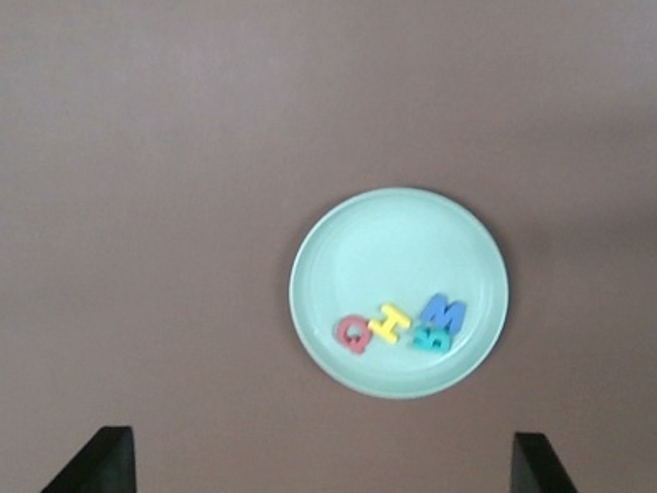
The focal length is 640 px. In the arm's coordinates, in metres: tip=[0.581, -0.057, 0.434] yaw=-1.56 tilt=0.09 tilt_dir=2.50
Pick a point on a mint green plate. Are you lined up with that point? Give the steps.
Mint green plate: at (398, 248)
Spot straight below the gripper: (379, 215)
Error right in the picture ≈ 0.017 m
Error up in the picture ≈ -0.031 m
Picture right, in the arm's axes = (cos(yaw), sin(yaw)) = (cos(-1.56), sin(-1.56)) = (0.011, -1.000)
Picture up, in the arm's axes = (-sin(yaw), cos(yaw)) = (1.000, 0.011)
Move = error right × picture right + error up × picture up = 0.017 × (0.011, -1.000) + (-0.031) × (1.000, 0.011) = (-0.031, -0.017) m
Goal = tip + move = (0.581, -0.057) + (-0.031, -0.017) = (0.550, -0.074) m
Distance to move = √((-0.031)² + (-0.017)²) = 0.035 m
Lined up (within 0.02 m)? 0.035 ≥ 0.02, so no
